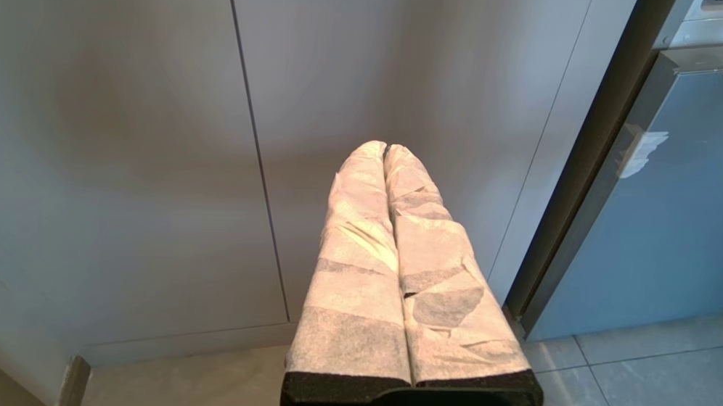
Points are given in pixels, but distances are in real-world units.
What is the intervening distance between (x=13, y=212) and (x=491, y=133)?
0.763m

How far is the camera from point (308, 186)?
79.8 centimetres

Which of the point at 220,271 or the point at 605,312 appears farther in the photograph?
the point at 605,312

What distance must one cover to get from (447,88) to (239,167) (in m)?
0.337

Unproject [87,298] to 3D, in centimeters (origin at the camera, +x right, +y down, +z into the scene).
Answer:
(-54.8, 18.9, 92.7)

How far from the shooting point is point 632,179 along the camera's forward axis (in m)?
0.792

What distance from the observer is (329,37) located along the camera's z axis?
595mm

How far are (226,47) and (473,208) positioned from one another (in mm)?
543

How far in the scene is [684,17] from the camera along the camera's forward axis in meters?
0.651

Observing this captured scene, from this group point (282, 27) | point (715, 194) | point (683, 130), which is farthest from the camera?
point (715, 194)

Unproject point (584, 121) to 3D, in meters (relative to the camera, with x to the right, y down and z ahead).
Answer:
(0.378, -0.141, 0.833)

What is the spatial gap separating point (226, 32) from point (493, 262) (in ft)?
2.486

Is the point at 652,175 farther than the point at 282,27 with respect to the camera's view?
Yes

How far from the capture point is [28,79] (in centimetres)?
56.1

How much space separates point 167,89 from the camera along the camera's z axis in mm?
609

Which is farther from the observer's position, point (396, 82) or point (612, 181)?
point (612, 181)

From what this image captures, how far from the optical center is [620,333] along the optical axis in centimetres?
127.6

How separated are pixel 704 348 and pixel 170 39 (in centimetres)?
141.1

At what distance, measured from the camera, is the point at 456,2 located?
590 millimetres

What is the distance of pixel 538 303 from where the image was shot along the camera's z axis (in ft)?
3.701

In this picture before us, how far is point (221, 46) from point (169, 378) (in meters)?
0.891

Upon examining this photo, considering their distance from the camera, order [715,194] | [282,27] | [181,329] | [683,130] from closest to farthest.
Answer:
[282,27]
[683,130]
[715,194]
[181,329]

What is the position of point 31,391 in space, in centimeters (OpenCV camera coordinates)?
(-65.9, 37.6, 92.8)
